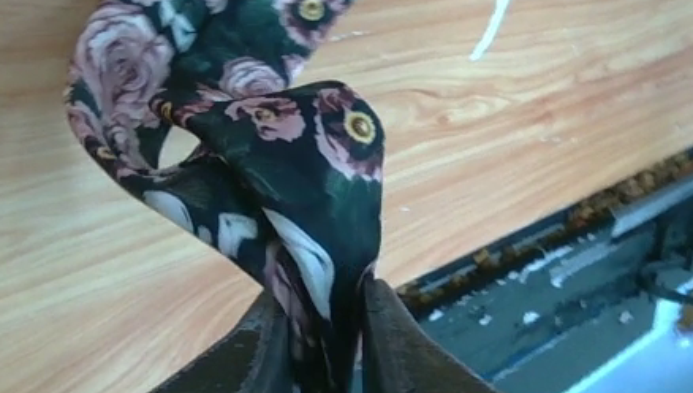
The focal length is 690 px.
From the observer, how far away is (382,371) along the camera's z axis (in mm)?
91

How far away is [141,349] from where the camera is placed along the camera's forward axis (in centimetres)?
23.6

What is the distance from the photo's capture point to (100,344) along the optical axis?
22.5 cm

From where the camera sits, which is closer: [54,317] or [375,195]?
[375,195]

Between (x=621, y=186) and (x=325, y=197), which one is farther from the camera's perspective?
(x=621, y=186)

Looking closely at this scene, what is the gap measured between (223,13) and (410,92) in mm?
94

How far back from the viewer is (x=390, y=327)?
10.8 centimetres

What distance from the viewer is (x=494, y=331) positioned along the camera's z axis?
377 mm

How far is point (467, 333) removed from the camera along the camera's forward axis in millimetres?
359

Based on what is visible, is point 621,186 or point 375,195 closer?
point 375,195

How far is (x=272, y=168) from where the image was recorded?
128 mm

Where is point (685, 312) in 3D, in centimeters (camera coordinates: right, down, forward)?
(26.9, 9.2, 54.3)

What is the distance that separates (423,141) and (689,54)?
215mm

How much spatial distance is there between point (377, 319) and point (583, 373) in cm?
39.4

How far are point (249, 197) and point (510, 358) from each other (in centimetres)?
30.5

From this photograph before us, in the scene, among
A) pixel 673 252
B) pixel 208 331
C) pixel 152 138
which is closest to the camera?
pixel 152 138

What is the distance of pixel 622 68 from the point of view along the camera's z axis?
367 mm

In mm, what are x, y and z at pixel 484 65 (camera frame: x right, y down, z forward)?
(59, -56, 296)

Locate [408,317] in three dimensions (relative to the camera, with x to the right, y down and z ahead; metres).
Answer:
(0.010, 0.020, 0.115)

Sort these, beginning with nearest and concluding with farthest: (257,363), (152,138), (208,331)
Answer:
1. (257,363)
2. (152,138)
3. (208,331)

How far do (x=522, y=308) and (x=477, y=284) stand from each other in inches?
1.96

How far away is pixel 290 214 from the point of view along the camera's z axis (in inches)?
4.94

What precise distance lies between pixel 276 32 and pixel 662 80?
0.904ft
